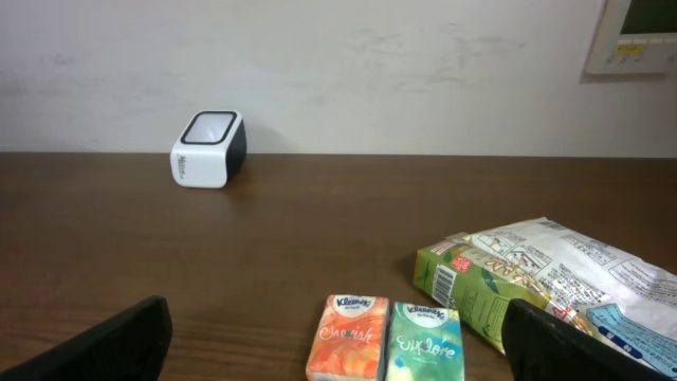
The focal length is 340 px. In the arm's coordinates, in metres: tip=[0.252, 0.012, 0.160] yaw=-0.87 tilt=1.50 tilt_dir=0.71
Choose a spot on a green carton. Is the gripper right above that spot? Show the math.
Green carton: pixel (473, 290)
Going straight down, the gripper lands: below the image
Offset right in the image ≈ 0.104 m
Offset up in the image ≈ 0.136 m
Image right, in the arm's axes = (cos(yaw), sin(yaw)) = (cos(-0.87), sin(-0.87)) = (0.645, -0.764)
Image up, in the arm's axes = (-sin(yaw), cos(yaw)) = (0.764, 0.645)
Move = offset right × image right + offset up × image up = 0.104 × (0.645, -0.764) + 0.136 × (0.764, 0.645) = (0.171, 0.008) m
Goal = tip + move = (0.252, 0.012) + (0.171, 0.008) = (0.423, 0.020) m
Distance to move = √(0.171² + 0.008²) = 0.171 m
Lined up (within 0.02 m)? 0.171 ≥ 0.02, so no
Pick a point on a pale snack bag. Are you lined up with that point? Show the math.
Pale snack bag: pixel (578, 272)
Going straight down, the gripper lands: below the image
Offset right in the image ≈ 0.193 m
Offset up in the image ≈ 0.148 m
Image right, in the arm's axes = (cos(yaw), sin(yaw)) = (cos(-0.87), sin(-0.87)) = (0.645, -0.764)
Image up, in the arm's axes = (-sin(yaw), cos(yaw)) = (0.764, 0.645)
Move = offset right × image right + offset up × image up = 0.193 × (0.645, -0.764) + 0.148 × (0.764, 0.645) = (0.238, -0.052) m
Goal = tip + move = (0.252, 0.012) + (0.238, -0.052) = (0.490, -0.040) m
Distance to move = √(0.238² + (-0.052)²) = 0.244 m
Lined up (within 0.02 m)? 0.244 ≥ 0.02, so no
